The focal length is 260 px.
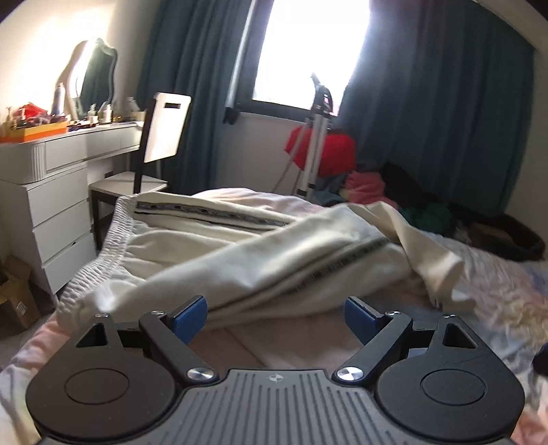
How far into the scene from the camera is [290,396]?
2.20 inches

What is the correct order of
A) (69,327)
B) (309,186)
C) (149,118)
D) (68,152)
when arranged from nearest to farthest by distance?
(69,327)
(68,152)
(149,118)
(309,186)

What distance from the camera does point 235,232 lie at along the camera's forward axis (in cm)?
43.4

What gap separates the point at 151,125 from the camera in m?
1.052

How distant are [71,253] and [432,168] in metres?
2.252

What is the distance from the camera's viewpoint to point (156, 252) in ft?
1.207

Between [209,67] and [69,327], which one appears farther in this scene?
[209,67]

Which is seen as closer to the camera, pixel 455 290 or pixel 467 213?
pixel 455 290

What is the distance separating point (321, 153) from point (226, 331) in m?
1.243

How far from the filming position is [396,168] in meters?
1.547

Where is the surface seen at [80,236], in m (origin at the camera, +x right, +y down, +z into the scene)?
(-0.978, -0.011, 1.019)

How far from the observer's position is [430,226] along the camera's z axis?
46.09 inches

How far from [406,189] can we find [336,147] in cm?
49.8

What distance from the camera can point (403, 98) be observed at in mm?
1338

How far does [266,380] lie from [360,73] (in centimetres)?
175.6

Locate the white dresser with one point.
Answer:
(50,191)

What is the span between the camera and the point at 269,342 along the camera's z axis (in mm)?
280

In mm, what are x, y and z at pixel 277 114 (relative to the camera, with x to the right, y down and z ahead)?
(14, -881, 1698)
